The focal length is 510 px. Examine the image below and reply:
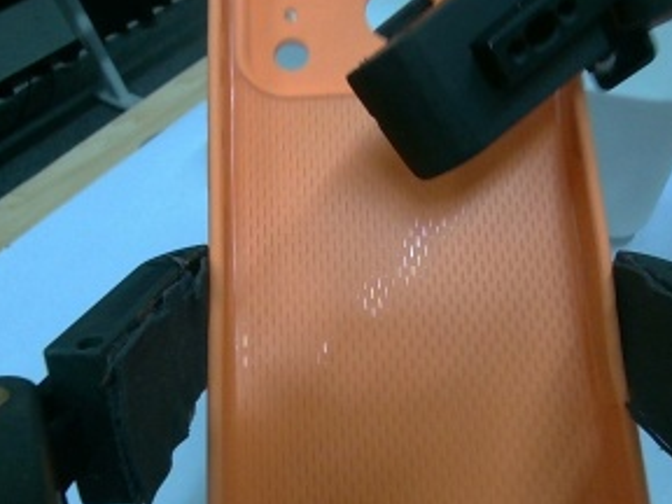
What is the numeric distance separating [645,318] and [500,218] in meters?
0.030

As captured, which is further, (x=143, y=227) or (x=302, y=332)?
(x=143, y=227)

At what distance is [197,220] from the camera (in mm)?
353

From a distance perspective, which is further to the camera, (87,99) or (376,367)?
(87,99)

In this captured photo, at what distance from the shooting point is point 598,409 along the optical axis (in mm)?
84

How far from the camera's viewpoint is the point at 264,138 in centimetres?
10.1

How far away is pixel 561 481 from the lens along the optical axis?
0.267 feet

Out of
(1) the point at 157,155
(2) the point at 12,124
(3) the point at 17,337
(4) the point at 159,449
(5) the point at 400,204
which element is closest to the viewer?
(4) the point at 159,449

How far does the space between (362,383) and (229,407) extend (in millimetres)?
23

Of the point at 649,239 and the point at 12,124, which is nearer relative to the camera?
the point at 649,239

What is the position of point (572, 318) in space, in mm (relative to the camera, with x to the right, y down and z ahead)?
(43, 12, 89)

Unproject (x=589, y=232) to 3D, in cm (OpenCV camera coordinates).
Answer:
(4.6, -0.4, 8.9)

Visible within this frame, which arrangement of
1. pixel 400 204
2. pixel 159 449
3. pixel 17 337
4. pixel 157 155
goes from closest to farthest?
pixel 159 449
pixel 400 204
pixel 17 337
pixel 157 155

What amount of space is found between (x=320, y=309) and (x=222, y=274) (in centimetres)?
1.8

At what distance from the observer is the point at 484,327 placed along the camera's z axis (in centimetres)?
9.0

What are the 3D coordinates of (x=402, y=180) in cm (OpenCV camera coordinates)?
(1.3, -1.4, 9.9)

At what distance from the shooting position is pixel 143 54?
2.040 m

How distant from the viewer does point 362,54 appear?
108 mm

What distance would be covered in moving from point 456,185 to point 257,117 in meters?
0.042

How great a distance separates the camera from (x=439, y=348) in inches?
3.51

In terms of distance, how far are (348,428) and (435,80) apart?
0.194ft

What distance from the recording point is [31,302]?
0.328m

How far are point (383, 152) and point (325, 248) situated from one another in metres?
0.023
